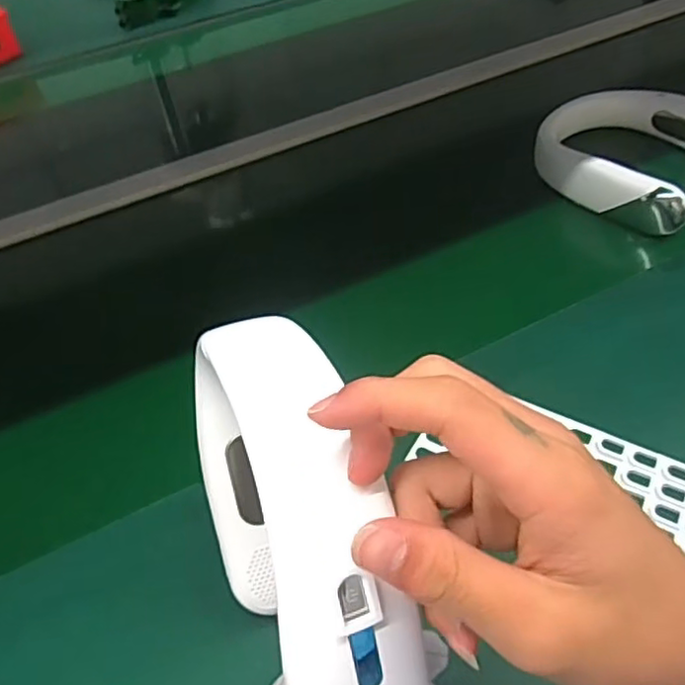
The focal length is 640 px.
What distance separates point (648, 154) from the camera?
73.7cm

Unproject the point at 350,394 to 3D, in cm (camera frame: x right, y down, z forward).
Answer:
(0.2, 1.5, 18.7)

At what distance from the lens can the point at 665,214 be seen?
0.614 meters

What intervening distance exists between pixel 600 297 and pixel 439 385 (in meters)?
0.441

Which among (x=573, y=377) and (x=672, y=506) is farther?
(x=573, y=377)

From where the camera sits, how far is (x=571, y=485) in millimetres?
176

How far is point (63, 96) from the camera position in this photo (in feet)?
3.715

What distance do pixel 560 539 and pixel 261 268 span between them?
1.444 m

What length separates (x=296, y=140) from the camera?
2.685ft

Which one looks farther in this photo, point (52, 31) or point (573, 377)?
point (52, 31)

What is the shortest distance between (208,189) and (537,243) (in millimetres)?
980

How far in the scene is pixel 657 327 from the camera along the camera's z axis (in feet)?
1.764

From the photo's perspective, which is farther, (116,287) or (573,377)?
(116,287)

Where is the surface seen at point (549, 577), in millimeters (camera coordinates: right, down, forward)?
(59, 66, 182)

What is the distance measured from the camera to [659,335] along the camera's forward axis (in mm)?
535

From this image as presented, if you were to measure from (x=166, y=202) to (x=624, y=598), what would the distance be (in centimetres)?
141.7

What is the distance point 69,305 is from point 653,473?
1.247 metres

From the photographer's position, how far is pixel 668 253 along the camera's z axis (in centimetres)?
60.3

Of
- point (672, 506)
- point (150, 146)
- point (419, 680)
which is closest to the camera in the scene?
point (419, 680)

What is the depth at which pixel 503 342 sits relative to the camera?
1.908 ft

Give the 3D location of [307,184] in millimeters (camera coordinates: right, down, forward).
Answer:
(-77, -356, 1443)

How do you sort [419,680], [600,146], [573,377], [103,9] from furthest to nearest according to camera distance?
[103,9] → [600,146] → [573,377] → [419,680]

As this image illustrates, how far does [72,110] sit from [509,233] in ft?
2.947
